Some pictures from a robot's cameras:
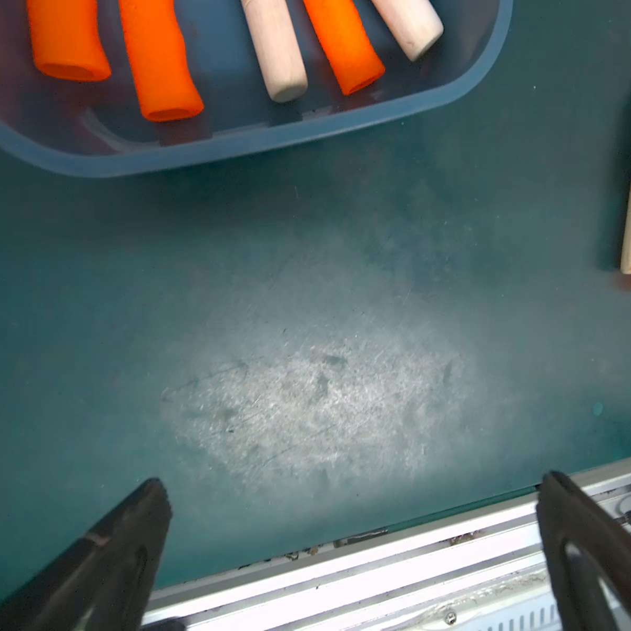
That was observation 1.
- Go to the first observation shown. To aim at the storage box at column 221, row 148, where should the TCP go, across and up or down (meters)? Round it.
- left 0.05 m; up 0.08 m
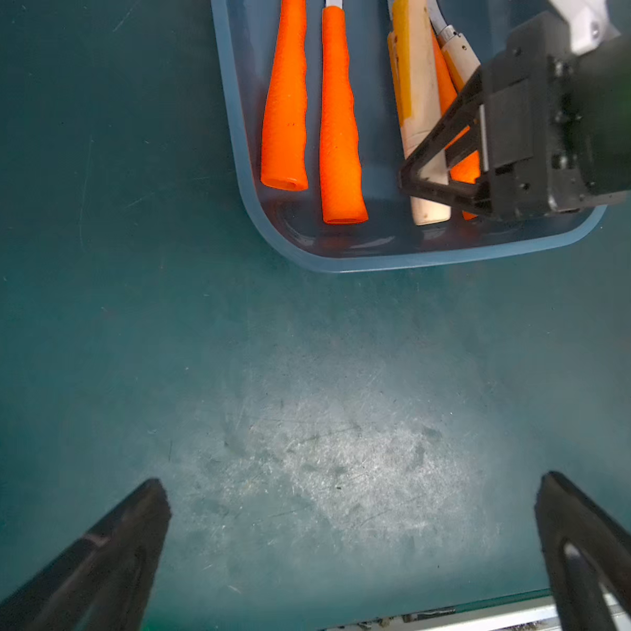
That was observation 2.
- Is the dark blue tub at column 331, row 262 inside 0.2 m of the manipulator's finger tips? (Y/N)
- Y
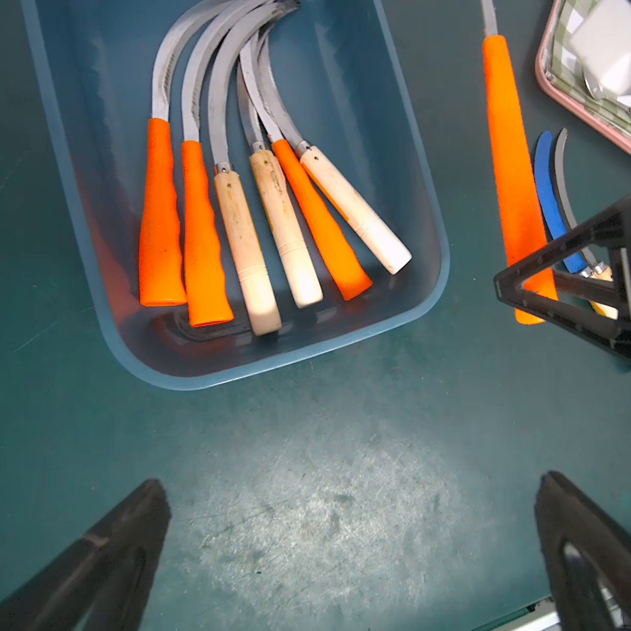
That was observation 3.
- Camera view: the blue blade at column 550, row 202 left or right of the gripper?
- right
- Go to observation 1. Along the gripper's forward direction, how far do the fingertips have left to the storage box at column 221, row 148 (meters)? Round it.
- 0.11 m
